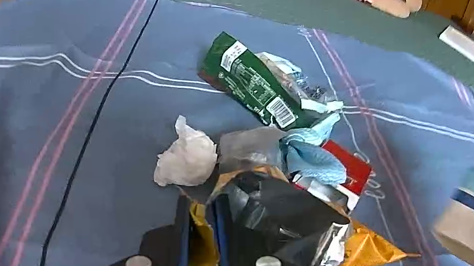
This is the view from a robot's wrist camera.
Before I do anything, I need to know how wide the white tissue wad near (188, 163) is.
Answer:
About 39 millimeters
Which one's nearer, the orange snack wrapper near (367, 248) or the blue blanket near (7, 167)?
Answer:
The orange snack wrapper
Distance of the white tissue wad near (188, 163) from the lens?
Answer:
About 247 millimeters
